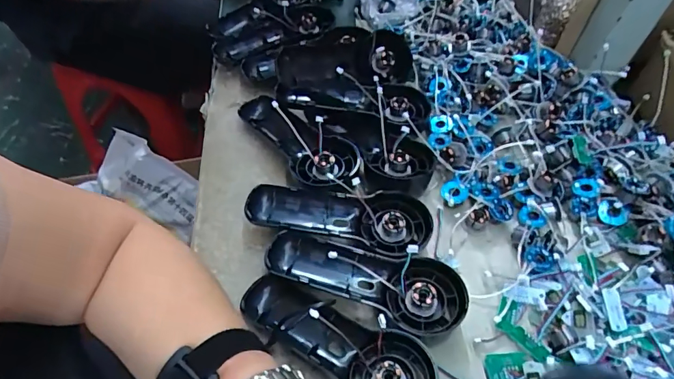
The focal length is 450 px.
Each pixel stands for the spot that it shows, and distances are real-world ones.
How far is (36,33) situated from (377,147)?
743mm

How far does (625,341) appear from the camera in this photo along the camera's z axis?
1.052 ft

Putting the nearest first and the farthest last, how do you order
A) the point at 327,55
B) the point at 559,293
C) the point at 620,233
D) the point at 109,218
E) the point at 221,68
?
the point at 109,218, the point at 559,293, the point at 620,233, the point at 327,55, the point at 221,68

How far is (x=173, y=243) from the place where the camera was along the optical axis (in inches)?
12.74

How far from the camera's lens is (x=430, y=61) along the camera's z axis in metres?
0.505

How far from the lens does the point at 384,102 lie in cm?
45.4

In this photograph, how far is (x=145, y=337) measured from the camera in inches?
10.70

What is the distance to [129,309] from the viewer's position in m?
0.274

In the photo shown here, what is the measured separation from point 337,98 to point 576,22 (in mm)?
273

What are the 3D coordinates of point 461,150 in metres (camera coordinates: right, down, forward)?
(0.113, -0.035, 0.417)

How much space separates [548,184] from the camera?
0.400 m

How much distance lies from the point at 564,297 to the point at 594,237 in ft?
0.211

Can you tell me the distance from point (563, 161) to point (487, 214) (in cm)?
9.5

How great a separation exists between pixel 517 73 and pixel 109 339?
0.443m

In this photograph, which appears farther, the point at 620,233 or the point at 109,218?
the point at 620,233

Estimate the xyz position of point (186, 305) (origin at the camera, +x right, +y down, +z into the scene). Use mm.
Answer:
(-97, 75, 284)

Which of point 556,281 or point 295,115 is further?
point 295,115

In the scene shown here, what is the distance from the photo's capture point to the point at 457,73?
50.2 centimetres

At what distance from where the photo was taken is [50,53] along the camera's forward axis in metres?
0.869

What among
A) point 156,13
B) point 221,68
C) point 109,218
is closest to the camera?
point 109,218

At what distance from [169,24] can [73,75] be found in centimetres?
40.9

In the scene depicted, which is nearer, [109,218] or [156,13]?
[109,218]

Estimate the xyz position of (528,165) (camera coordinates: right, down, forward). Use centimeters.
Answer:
(17.4, -2.2, 42.2)
